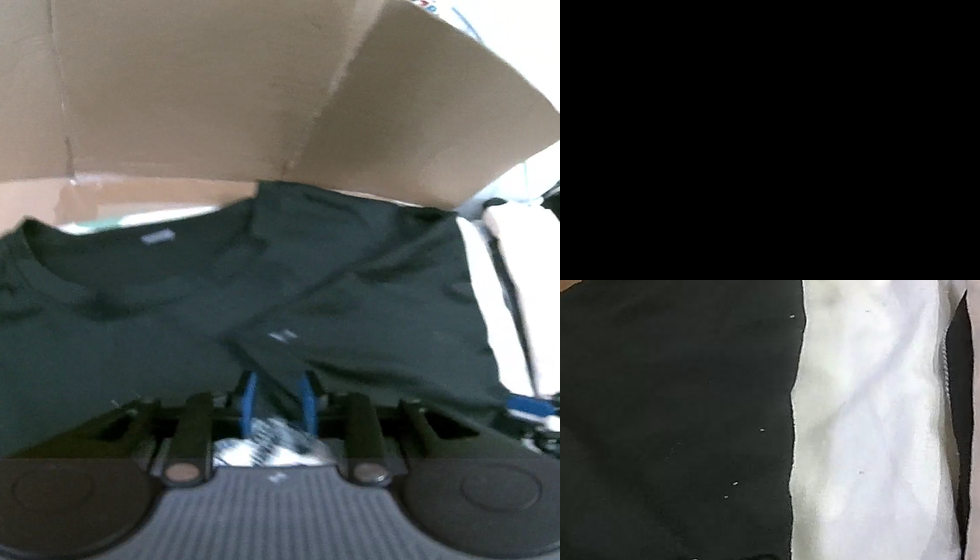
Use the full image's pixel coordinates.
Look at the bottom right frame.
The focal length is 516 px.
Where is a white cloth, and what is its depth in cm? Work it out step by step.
Location: (874, 405)
Opposite edges: (790, 486), (954, 503)
Apparent size = √((954 − 790)² + (503 − 486)²) = 165 px
Physical size ≈ 6.1 cm
Depth = focal length × physical size ÷ apparent size = 516 × 6.1 ÷ 165 = 19.1 cm
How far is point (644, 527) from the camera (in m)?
0.20
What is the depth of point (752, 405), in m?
0.21
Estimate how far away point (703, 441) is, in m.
0.21
